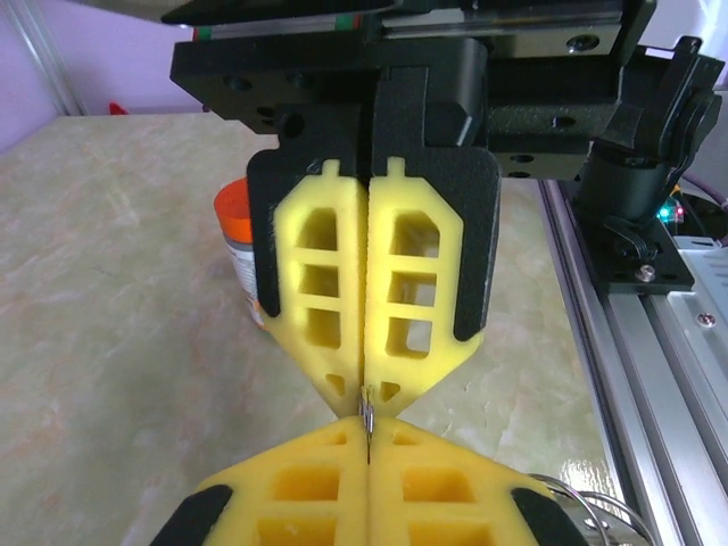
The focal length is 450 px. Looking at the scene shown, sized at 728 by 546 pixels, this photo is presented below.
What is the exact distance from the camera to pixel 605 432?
26.7cm

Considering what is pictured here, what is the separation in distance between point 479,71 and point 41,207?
575mm

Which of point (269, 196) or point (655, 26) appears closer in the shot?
point (269, 196)

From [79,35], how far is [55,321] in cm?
54.4

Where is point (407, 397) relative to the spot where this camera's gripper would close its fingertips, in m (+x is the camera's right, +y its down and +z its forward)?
(0.009, -0.001, 0.008)

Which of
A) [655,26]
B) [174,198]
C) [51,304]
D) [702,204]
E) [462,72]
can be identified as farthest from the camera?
[174,198]

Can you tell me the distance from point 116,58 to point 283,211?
0.78 meters

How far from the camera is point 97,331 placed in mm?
353

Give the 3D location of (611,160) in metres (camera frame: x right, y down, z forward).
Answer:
(0.197, -0.089, 0.352)

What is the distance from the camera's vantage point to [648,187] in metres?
0.35

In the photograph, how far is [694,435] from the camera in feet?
0.84

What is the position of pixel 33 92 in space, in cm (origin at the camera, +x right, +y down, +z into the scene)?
(-51.6, -28.1, 69.0)

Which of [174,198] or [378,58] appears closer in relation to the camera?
[378,58]

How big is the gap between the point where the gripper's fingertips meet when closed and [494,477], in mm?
34

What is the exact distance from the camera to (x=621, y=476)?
9.74 inches

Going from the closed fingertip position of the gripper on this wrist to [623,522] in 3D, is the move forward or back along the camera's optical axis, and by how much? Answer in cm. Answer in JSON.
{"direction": "forward", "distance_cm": 12.9}

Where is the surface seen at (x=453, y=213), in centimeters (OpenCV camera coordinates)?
(1.8, -1.2, 8.9)

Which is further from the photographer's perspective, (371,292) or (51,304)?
(51,304)

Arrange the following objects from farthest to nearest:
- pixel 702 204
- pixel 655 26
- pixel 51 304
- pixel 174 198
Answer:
pixel 174 198, pixel 702 204, pixel 51 304, pixel 655 26

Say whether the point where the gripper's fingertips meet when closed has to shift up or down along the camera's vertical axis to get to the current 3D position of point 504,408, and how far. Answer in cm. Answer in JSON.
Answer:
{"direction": "down", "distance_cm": 5.5}

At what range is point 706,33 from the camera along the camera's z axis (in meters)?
0.28

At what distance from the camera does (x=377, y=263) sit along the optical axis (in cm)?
9.7

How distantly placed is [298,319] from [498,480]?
5.8 centimetres

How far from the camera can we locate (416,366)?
0.329 ft

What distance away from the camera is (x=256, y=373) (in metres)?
0.31

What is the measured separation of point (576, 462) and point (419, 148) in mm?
233

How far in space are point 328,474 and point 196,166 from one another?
547 millimetres
